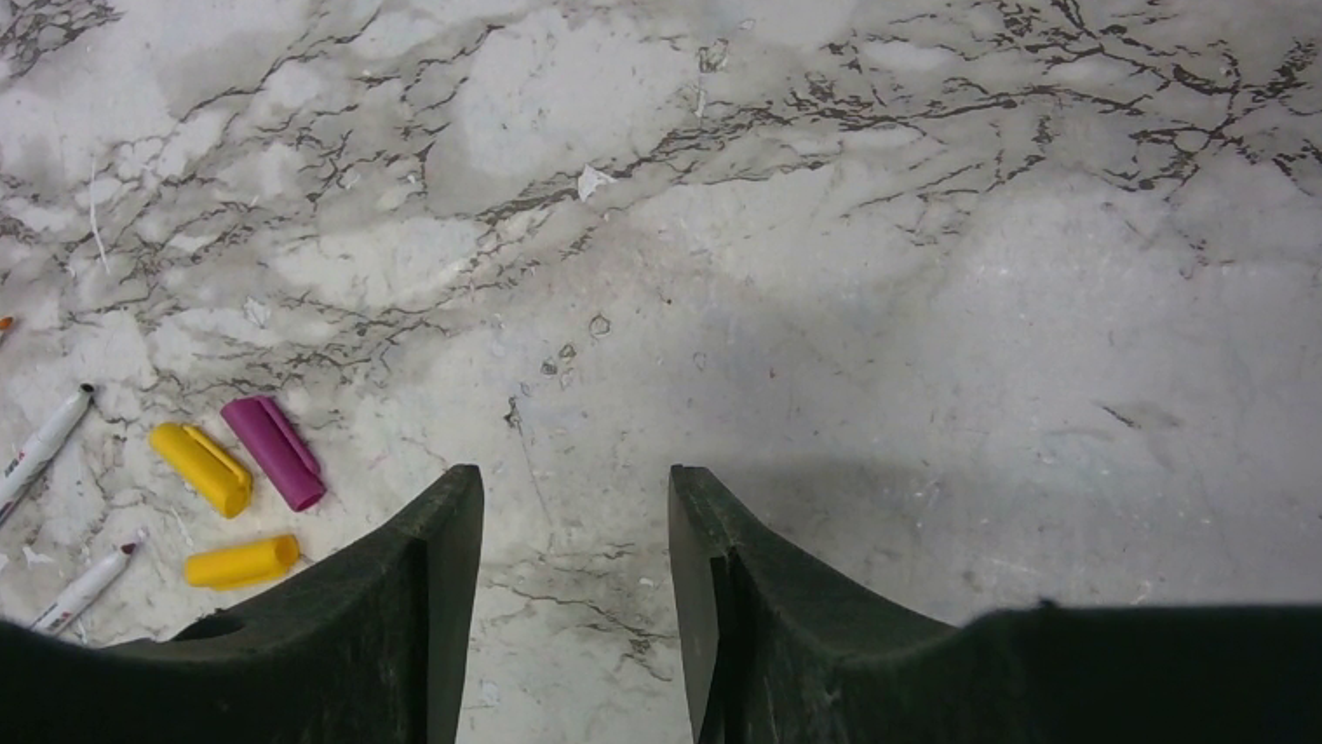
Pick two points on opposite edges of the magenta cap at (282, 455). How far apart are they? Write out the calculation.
Physical size ≈ 4.0 cm
Endpoints: (241, 400), (316, 500)
Size in pixels = √((316 − 241)² + (500 − 400)²) = 125 px
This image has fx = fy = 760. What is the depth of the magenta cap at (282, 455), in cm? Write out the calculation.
Depth = focal length × physical size / size in pixels = 760 × 4.0 / 125 = 24.3 cm
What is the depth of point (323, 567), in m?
0.092
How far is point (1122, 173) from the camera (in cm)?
15.4
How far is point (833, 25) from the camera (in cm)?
17.2
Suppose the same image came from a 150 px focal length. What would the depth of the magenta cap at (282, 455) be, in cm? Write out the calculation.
Depth = focal length × physical size / size in pixels = 150 × 4.0 / 125 = 4.8 cm
